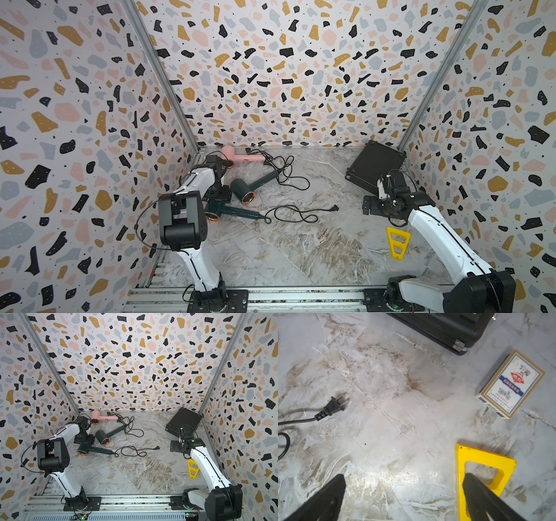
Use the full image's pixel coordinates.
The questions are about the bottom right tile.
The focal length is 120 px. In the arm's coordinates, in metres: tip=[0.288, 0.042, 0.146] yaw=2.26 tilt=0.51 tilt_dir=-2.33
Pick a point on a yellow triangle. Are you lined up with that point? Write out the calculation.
Yellow triangle: pixel (485, 457)
Spot straight below the gripper: (410, 442)
Error right in the image ≈ 0.123 m
Error up in the image ≈ -0.019 m
Image right, in the arm's axes = (cos(yaw), sin(yaw)) = (cos(2.26), sin(2.26)) = (-0.636, 0.772)
Image up, in the arm's axes = (-sin(yaw), cos(yaw)) = (-0.772, -0.636)
Move = error right × image right + error up × image up = 0.123 × (-0.636, 0.772) + (-0.019) × (-0.772, -0.636) = (-0.064, 0.107) m
Target = tip + move = (0.288, 0.042) + (-0.064, 0.107) = (0.224, 0.149) m
Distance to move = √((-0.064)² + 0.107²) = 0.125 m
Lined up (within 0.02 m)? 0.125 ≥ 0.02, so no
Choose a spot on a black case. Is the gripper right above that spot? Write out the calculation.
Black case: pixel (431, 319)
Spot straight below the gripper: (410, 442)
Error right in the image ≈ 0.031 m
Error up in the image ≈ 0.176 m
Image right, in the arm's axes = (cos(yaw), sin(yaw)) = (cos(2.26), sin(2.26)) = (-0.636, 0.772)
Image up, in the arm's axes = (-sin(yaw), cos(yaw)) = (-0.772, -0.636)
Move = error right × image right + error up × image up = 0.031 × (-0.636, 0.772) + 0.176 × (-0.772, -0.636) = (-0.156, -0.088) m
Target = tip + move = (0.288, 0.042) + (-0.156, -0.088) = (0.132, -0.046) m
Distance to move = √((-0.156)² + (-0.088)²) = 0.179 m
Lined up (within 0.02 m)? 0.179 ≥ 0.02, so no
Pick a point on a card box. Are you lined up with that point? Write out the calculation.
Card box: pixel (510, 384)
Spot straight below the gripper: (410, 442)
Error right in the image ≈ 0.161 m
Error up in the image ≈ 0.094 m
Image right, in the arm's axes = (cos(yaw), sin(yaw)) = (cos(2.26), sin(2.26)) = (-0.636, 0.772)
Image up, in the arm's axes = (-sin(yaw), cos(yaw)) = (-0.772, -0.636)
Move = error right × image right + error up × image up = 0.161 × (-0.636, 0.772) + 0.094 × (-0.772, -0.636) = (-0.175, 0.065) m
Target = tip + move = (0.288, 0.042) + (-0.175, 0.065) = (0.113, 0.107) m
Distance to move = √((-0.175)² + 0.065²) = 0.187 m
Lined up (within 0.02 m)? 0.187 ≥ 0.02, so no
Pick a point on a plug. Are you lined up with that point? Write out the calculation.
Plug: pixel (331, 407)
Spot straight below the gripper: (410, 442)
Error right in the image ≈ -0.140 m
Error up in the image ≈ 0.058 m
Image right, in the arm's axes = (cos(yaw), sin(yaw)) = (cos(2.26), sin(2.26)) = (-0.636, 0.772)
Image up, in the arm's axes = (-sin(yaw), cos(yaw)) = (-0.772, -0.636)
Move = error right × image right + error up × image up = -0.140 × (-0.636, 0.772) + 0.058 × (-0.772, -0.636) = (0.044, -0.145) m
Target = tip + move = (0.288, 0.042) + (0.044, -0.145) = (0.332, -0.103) m
Distance to move = √(0.044² + (-0.145)²) = 0.152 m
Lined up (within 0.02 m)? 0.152 ≥ 0.02, so no
